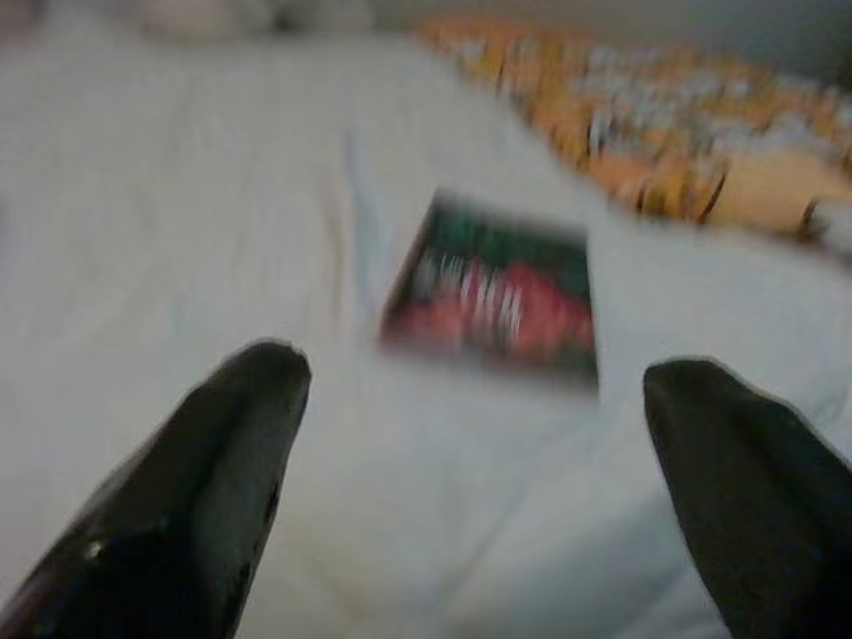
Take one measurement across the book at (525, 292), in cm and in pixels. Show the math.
True size ≈ 13.9 cm
Edges: (403, 267), (592, 306)
Apparent size = √((592 − 403)² + (306 − 267)²) = 193 px
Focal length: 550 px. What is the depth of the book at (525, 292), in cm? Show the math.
Distance from the camera = focal length × true size ÷ apparent size = 550 × 13.9 ÷ 193 = 39.6 cm
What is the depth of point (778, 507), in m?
0.065
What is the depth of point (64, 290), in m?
0.345
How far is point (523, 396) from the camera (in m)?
0.320
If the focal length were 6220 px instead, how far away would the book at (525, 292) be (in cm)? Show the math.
Distance from the camera = focal length × true size ÷ apparent size = 6220 × 13.9 ÷ 193 = 448.0 cm
